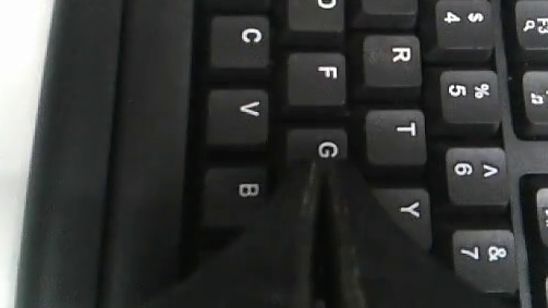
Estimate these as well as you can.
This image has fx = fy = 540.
Q1. Going by the picture from the wrist, should the gripper shift up or shift down to point at the keyboard near 278,3?
A1. up

Q2. What lateral correction lines the TCP up with the keyboard near 278,3? Measure in mm. No need to be exact.
A2. 11 millimeters to the left

Q3. Measured only along the gripper's pointing direction, how far away from the fingertips is the keyboard near 278,3? Measure in mm. No need to be exact.
A3. 37 millimeters

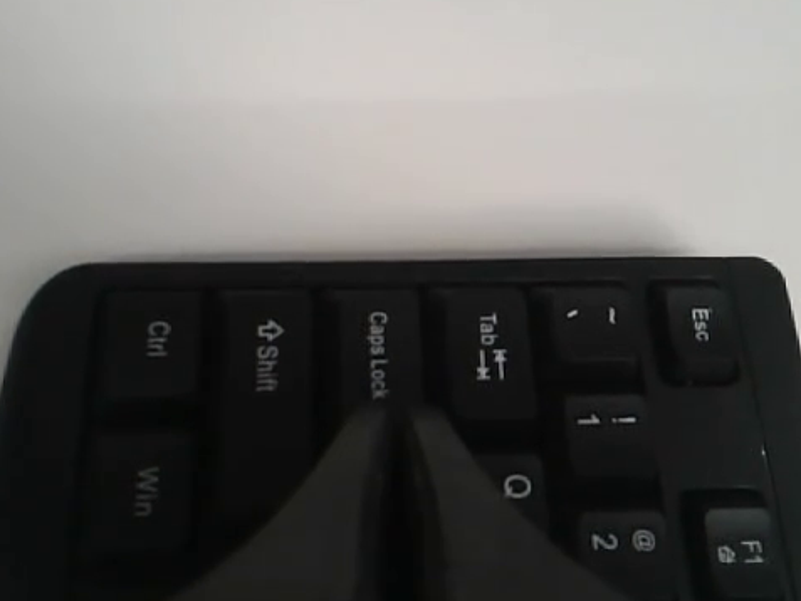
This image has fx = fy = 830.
Q4. Going by the picture from the wrist, should the gripper shift up or shift down to point at the key near 148,356?
A4. up

Q5. What lateral correction lines the TCP up with the keyboard near 627,393? Measure in mm. No need to be exact.
A5. 40 millimeters to the right

Q6. Measured only along the gripper's pointing direction, how far away from the fingertips is the key near 148,356? Measure in mm. No need to be exact.
A6. 26 millimeters

